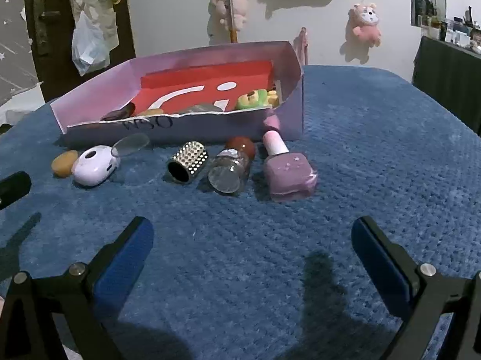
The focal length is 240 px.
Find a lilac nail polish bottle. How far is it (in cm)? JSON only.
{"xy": [291, 177], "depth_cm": 16.4}
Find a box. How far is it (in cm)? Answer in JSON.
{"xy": [79, 110], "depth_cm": 28.9}
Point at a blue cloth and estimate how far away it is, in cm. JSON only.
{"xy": [251, 290], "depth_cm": 11.3}
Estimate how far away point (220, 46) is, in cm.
39.2
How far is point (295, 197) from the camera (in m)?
0.168
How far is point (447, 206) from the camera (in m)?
0.136
